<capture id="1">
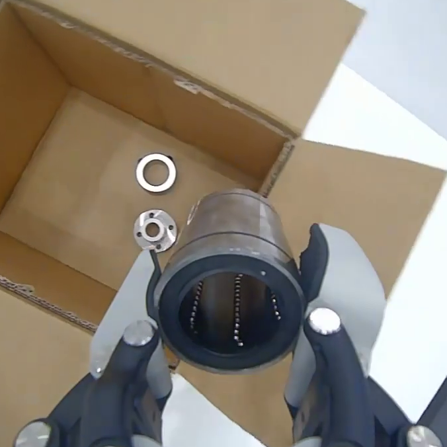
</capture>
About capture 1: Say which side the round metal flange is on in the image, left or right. Left
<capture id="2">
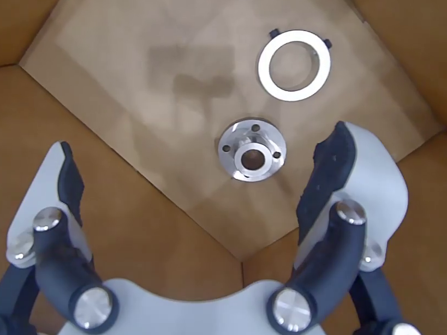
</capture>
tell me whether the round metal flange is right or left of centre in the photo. Right
